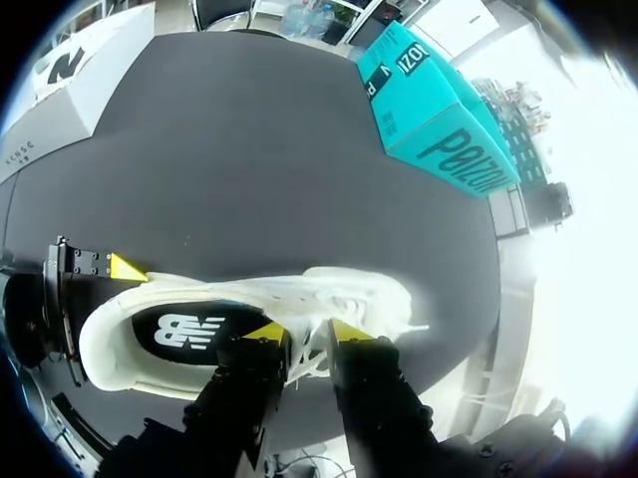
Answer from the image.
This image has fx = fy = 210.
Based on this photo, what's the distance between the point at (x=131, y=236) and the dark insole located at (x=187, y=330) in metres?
~0.113 meters
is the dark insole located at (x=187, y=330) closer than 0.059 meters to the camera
no
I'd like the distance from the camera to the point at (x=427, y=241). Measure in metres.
~0.313 meters
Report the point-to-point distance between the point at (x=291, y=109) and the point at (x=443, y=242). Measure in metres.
~0.339 meters
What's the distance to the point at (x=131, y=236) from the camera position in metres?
~0.152 meters
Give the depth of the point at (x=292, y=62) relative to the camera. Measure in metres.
~0.276 meters
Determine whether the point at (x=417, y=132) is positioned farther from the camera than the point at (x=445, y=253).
no
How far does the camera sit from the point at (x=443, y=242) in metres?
~0.334 meters
